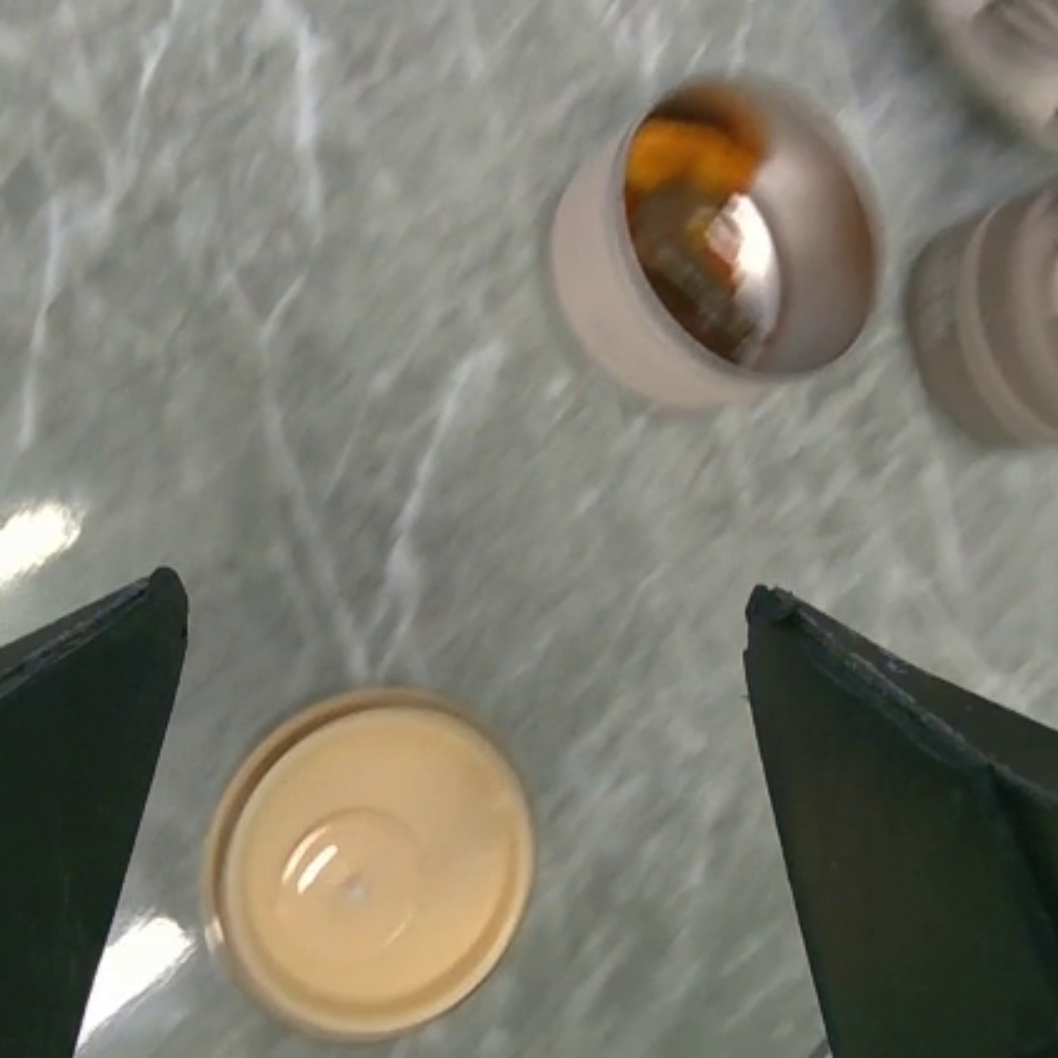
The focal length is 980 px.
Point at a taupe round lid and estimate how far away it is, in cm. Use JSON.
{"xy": [368, 856], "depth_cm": 32.6}
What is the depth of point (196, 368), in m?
0.33
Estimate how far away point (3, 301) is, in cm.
31.3
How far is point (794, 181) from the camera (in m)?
0.39
